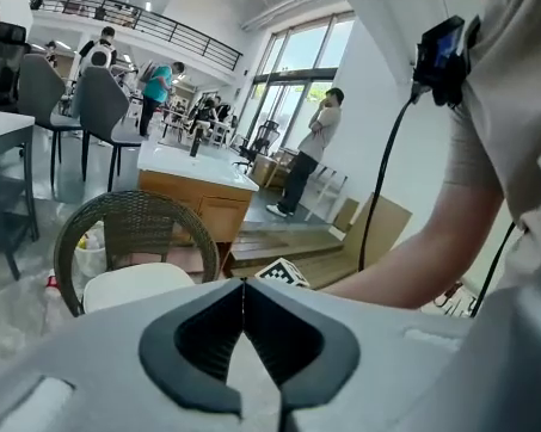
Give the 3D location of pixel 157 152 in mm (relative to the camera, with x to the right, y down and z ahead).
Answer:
(-577, -319, 768)

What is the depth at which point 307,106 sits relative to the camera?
3.634 metres

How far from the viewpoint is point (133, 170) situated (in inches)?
63.43

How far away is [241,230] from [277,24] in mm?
6463

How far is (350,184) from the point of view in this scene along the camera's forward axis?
103.23 inches

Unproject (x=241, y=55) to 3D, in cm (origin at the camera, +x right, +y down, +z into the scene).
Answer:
(-88.9, -591.6, 503.2)

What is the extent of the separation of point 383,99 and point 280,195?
2209 millimetres

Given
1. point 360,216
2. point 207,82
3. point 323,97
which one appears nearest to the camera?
point 360,216

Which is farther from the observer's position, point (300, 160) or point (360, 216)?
point (360, 216)

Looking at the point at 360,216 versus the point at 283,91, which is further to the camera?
the point at 283,91

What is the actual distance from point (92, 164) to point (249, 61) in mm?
6124

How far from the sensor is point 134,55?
338.0 centimetres

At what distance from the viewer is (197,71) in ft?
15.259

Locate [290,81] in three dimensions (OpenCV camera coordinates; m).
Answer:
(0.628, -3.446, 3.914)

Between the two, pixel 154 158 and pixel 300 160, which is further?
pixel 300 160

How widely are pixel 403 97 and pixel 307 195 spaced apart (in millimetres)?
2027

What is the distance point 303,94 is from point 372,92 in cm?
184.0

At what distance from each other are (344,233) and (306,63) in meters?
4.107

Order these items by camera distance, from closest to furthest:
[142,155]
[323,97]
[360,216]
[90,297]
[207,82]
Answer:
1. [90,297]
2. [142,155]
3. [360,216]
4. [323,97]
5. [207,82]

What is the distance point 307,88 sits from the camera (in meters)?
3.581

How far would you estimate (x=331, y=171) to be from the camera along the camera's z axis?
226.9 cm

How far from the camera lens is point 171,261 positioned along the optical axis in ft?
3.439

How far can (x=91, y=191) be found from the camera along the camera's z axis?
960 millimetres
